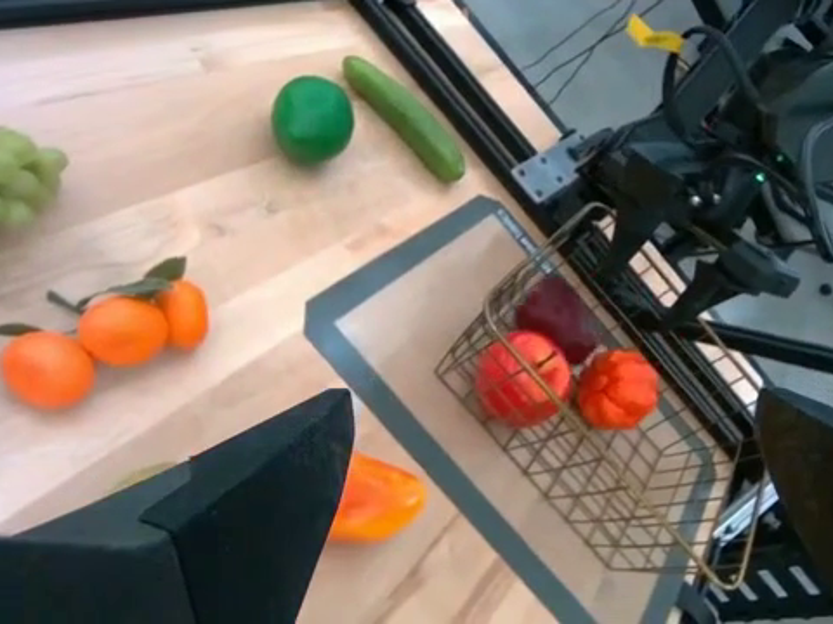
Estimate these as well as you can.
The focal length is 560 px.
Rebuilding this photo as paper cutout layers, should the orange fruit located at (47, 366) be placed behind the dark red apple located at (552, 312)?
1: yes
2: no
2
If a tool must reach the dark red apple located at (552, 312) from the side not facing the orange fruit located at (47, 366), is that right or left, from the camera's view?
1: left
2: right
2
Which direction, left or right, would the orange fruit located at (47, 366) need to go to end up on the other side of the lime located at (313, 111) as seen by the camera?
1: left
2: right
2
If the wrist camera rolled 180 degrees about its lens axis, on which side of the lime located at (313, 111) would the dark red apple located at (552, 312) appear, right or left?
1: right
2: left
2
